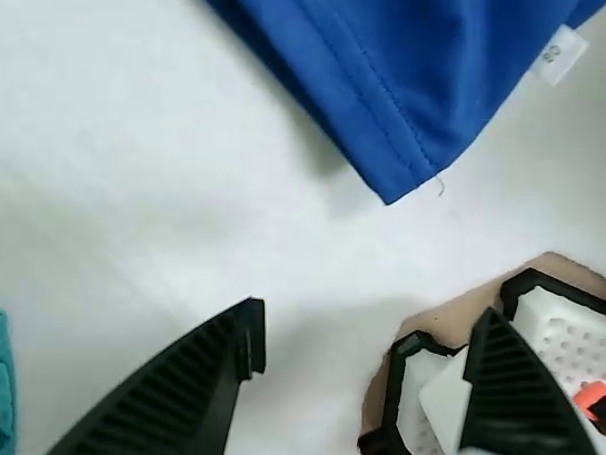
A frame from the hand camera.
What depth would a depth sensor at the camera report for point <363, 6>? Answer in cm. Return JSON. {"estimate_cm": 13.5}
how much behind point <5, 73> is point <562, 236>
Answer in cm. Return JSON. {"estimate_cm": 7.0}
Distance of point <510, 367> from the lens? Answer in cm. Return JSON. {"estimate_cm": 10.2}
